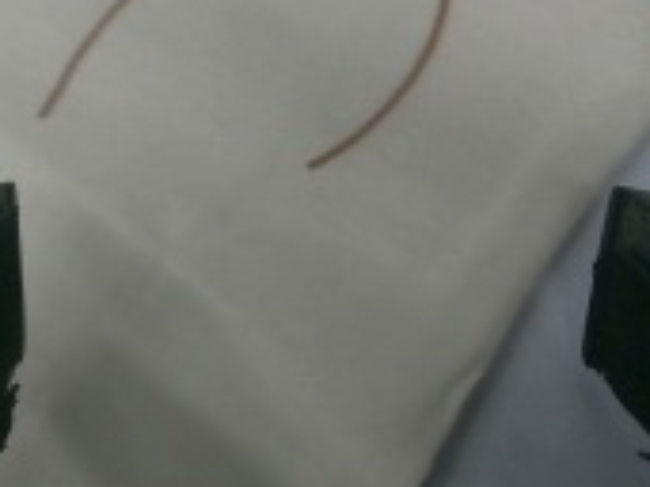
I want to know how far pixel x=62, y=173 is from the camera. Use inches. 4.7 in
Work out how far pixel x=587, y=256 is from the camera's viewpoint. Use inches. 4.6 in
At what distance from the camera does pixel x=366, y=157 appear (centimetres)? 12.1 cm
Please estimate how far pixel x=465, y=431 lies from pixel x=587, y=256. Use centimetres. 2.9 cm
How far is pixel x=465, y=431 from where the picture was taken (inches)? 4.2 in
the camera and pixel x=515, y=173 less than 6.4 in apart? yes
